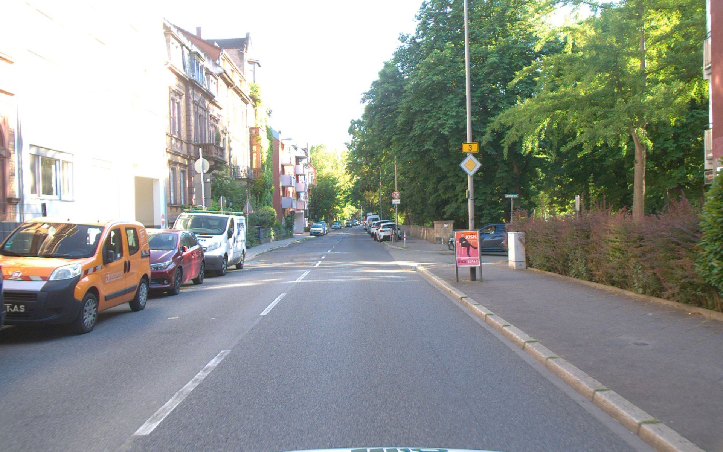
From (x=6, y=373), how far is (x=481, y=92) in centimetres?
3367

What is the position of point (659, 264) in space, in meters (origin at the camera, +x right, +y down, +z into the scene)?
(4.70, 0.64, 9.79)

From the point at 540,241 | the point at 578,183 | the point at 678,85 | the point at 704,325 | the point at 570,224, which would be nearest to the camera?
the point at 704,325

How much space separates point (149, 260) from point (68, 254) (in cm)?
167

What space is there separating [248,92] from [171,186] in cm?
2610

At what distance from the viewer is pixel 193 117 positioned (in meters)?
36.9

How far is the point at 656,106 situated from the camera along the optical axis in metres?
25.1

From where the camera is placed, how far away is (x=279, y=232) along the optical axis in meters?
58.5

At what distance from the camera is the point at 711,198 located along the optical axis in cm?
883

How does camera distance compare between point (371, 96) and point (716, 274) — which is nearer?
point (716, 274)

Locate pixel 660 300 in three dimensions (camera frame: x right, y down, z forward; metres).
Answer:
(4.96, 1.26, 10.30)

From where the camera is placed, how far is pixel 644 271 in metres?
10.6

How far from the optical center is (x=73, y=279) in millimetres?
8842

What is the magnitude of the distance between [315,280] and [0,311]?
974 centimetres

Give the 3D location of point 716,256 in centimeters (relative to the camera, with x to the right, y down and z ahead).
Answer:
(480, 45, 835)

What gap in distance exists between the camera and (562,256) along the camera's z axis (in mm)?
15111

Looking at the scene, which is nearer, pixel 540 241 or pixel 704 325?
pixel 704 325

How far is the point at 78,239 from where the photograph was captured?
1155 centimetres

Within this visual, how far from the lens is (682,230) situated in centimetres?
924

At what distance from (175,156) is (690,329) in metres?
29.9

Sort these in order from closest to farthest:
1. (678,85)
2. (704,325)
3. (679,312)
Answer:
(704,325) → (679,312) → (678,85)

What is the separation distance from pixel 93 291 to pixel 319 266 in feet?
42.7

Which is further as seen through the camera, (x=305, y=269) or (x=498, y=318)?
(x=305, y=269)
